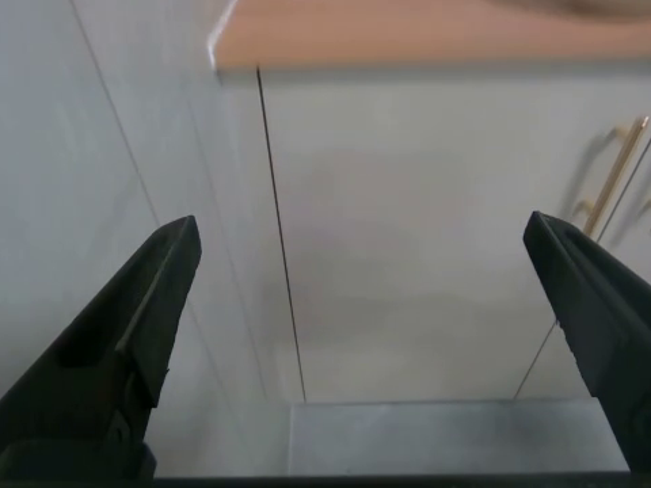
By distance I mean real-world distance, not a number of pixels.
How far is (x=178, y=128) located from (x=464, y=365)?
2.036ft

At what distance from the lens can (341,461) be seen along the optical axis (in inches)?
31.90

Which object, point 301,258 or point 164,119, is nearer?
point 164,119

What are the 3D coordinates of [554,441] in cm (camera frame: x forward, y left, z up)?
(83.8, -44.6, -38.5)

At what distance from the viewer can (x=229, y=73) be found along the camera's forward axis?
38.1 cm

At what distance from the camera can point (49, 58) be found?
180mm

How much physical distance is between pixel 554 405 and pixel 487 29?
80.0 centimetres

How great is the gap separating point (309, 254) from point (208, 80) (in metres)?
0.248

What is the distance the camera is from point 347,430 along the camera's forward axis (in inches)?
33.55

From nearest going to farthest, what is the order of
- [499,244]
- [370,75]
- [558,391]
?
[370,75] → [499,244] → [558,391]

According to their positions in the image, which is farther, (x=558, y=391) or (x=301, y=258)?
(x=558, y=391)

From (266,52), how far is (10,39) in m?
0.232

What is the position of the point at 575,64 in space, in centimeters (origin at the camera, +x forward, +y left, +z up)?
(38.1, -22.0, 15.8)

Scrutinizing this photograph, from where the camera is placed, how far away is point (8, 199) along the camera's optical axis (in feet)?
0.538

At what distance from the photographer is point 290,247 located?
53.3 centimetres

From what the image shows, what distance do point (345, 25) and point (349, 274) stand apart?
0.300 m

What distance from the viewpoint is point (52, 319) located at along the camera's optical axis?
189 millimetres

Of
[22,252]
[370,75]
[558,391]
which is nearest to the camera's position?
[22,252]

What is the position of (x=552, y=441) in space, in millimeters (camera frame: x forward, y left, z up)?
(838, -443, -385)

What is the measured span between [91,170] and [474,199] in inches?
15.44

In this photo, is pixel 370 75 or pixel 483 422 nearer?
pixel 370 75

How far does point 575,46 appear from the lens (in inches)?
14.40

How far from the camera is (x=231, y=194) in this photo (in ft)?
1.370
